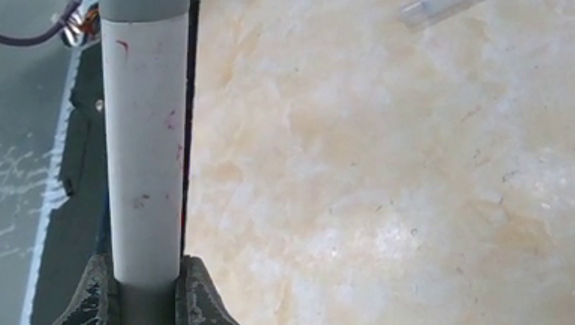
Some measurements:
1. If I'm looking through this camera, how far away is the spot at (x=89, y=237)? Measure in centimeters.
Around 41.5 centimeters.
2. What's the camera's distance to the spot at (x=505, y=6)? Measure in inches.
Around 13.7 inches.
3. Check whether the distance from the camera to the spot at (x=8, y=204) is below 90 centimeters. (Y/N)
Y.
